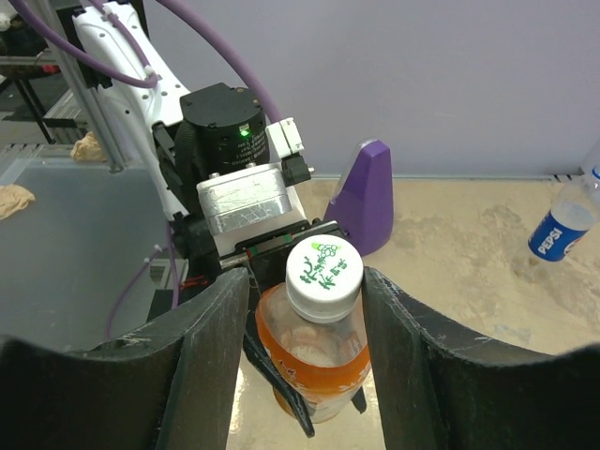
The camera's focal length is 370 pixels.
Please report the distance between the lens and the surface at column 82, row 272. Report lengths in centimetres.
That's 63.2 cm.

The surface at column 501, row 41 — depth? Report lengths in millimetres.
630 mm, roughly.

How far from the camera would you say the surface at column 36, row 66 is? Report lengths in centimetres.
136.8 cm from the camera.

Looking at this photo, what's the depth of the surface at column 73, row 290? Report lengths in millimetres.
It's roughly 608 mm from the lens.

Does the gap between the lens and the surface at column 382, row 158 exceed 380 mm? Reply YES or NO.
YES

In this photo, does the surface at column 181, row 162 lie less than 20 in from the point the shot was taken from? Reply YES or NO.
YES

